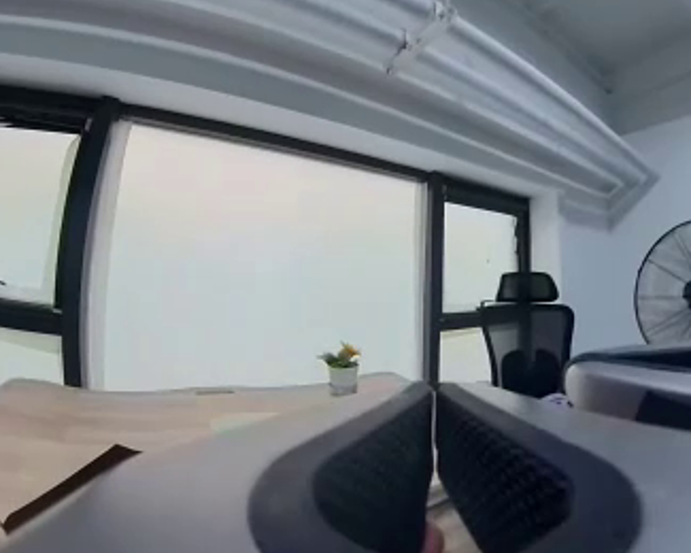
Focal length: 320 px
Can you tell me which is farther away, the spot at (266, 69) or the spot at (181, 288)?
Of the spot at (266, 69) and the spot at (181, 288), the more remote from the camera is the spot at (181, 288).
Work out which of the spot at (555, 266) and the spot at (545, 283) is closer to the camera.
Of the spot at (555, 266) and the spot at (545, 283), the one in front from the camera's view is the spot at (545, 283).
Can you see whether the spot at (428, 209) or the spot at (392, 105) is farther from the camera?
Of the spot at (428, 209) and the spot at (392, 105), the one sitting further away is the spot at (428, 209).
Quick one: depth of the spot at (220, 200)? (in meters)
In camera coordinates, the spot at (220, 200) has a depth of 1.46 m.
